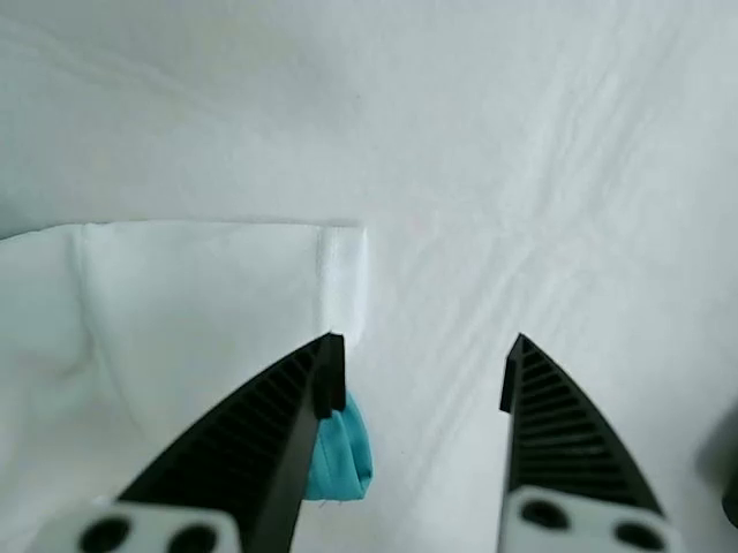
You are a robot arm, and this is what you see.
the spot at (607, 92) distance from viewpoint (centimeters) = 18.6
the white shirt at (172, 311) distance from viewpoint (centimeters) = 20.3
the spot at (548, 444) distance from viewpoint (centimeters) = 9.3
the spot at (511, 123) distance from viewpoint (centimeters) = 19.0
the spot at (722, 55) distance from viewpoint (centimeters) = 18.1
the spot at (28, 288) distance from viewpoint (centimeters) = 19.0
